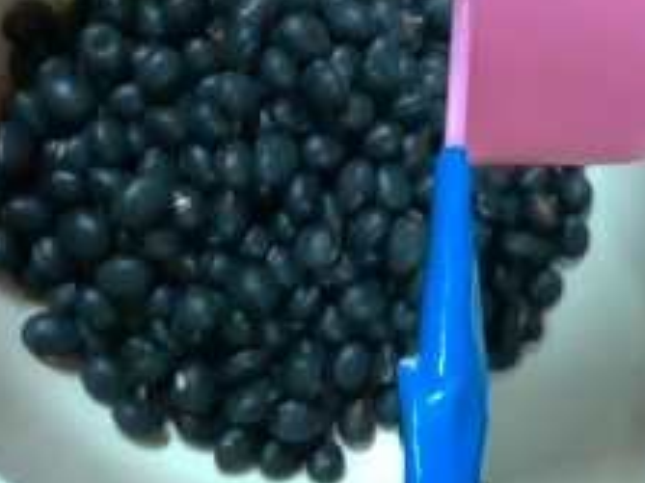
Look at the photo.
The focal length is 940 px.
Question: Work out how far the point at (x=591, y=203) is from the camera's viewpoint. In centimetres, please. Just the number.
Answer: 21.3

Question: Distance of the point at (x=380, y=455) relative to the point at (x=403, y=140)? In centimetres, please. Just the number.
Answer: 6.6

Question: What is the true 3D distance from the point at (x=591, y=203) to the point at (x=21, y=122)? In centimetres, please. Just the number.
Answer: 12.2

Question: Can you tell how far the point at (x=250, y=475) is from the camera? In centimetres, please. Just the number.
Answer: 18.8

